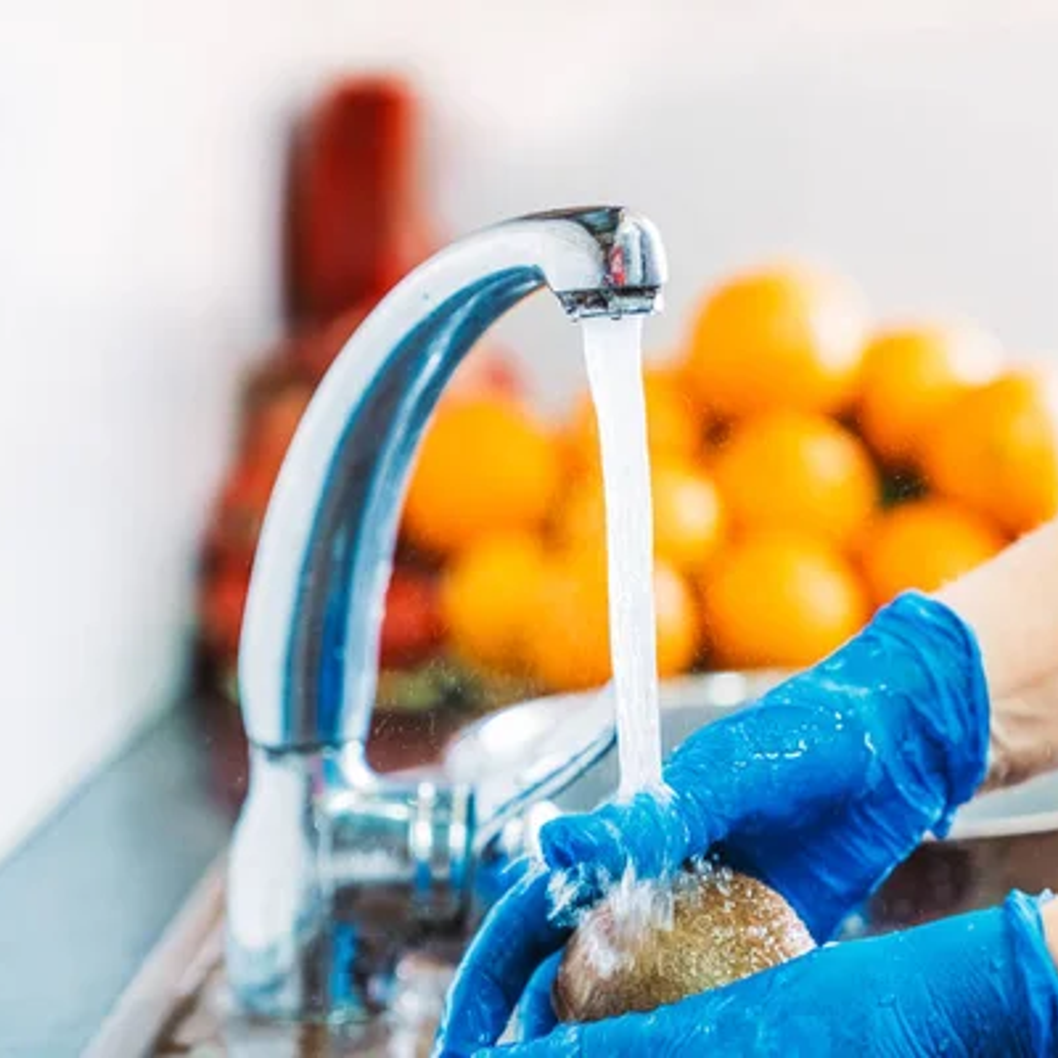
### does the kiwi fruit seen at [673, 942] sit further than 30 cm away from the lens
True or false?
True

### Please report the distance between the lens and the chrome faucet seen at [331, 607]. Use centimeters. No need to be exact.
About 80 cm

### quick q: point [141, 850] farther from cam than the orange seen at [1027, 445]? True or false?
False

### depth of point [855, 480]
Use centimeters. No need to be exact.
About 111 cm

### Between the kiwi fruit seen at [673, 942] and the chrome faucet seen at [331, 607], how far is it in centimeters? No need to be exact.
About 15 cm

### the depth at the pile of orange seen at [757, 488] in centimeters? No need to be exact.
About 111 cm

